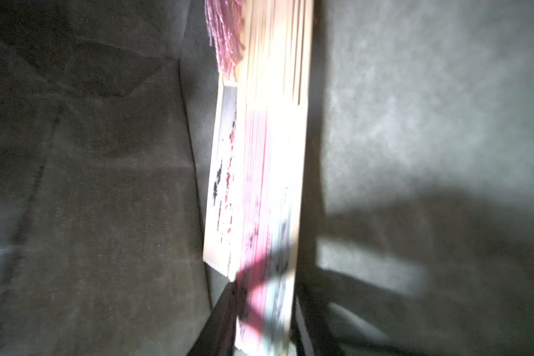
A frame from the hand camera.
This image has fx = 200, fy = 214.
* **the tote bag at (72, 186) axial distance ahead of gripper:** 37 mm.
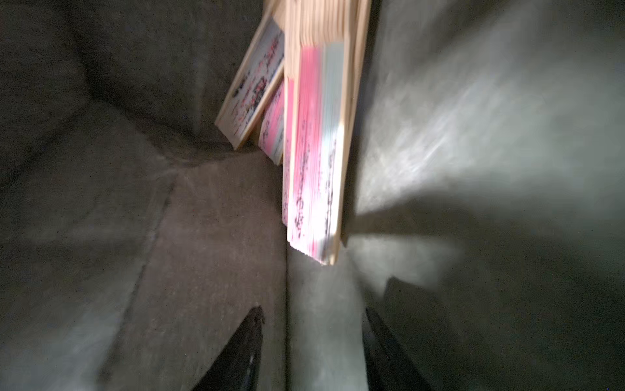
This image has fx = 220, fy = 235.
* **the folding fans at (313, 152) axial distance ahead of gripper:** 61 mm.
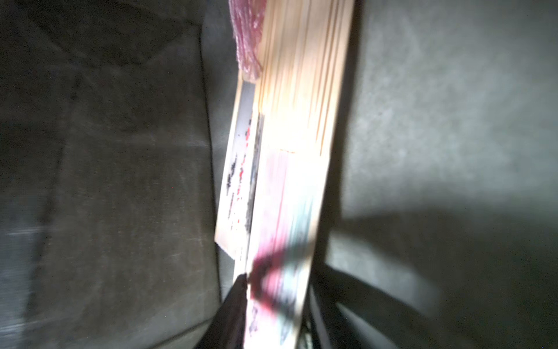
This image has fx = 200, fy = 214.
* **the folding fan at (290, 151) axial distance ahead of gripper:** 13 mm.
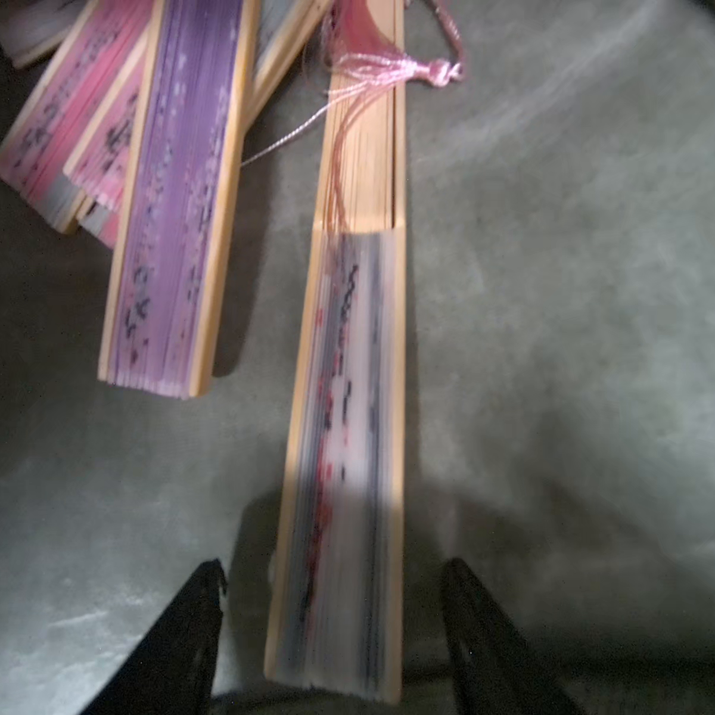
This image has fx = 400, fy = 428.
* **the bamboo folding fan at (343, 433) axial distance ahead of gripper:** 17 mm.
